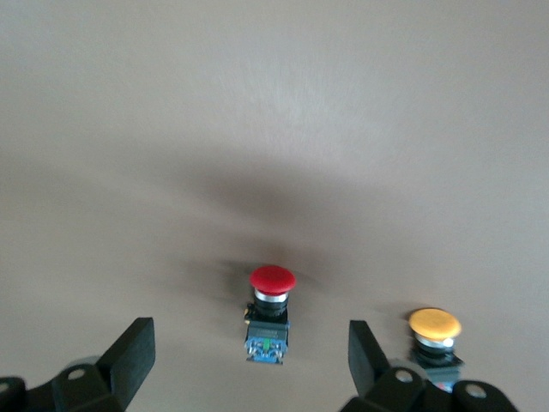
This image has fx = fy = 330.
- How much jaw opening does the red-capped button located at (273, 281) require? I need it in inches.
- roughly 1.5 in
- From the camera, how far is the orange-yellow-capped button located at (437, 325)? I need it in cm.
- Approximately 27.8 cm.
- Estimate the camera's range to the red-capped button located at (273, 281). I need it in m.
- About 0.275 m from the camera.
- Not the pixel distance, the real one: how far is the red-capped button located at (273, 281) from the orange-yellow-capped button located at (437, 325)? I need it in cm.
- Approximately 14.4 cm.
